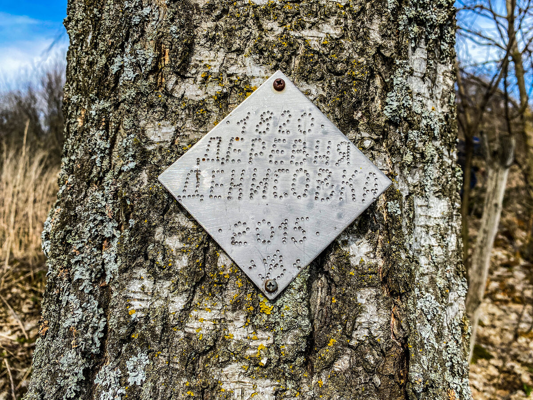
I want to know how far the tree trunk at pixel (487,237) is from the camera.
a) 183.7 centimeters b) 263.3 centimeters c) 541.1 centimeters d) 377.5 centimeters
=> a) 183.7 centimeters
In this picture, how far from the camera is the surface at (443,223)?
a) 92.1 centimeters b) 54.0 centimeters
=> a) 92.1 centimeters
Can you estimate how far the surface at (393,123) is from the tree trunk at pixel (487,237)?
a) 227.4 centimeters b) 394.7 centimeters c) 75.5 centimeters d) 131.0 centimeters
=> d) 131.0 centimeters
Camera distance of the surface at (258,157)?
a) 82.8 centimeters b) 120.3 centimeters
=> a) 82.8 centimeters
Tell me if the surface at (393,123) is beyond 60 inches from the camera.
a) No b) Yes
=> a) No
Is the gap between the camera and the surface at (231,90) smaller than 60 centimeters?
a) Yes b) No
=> b) No
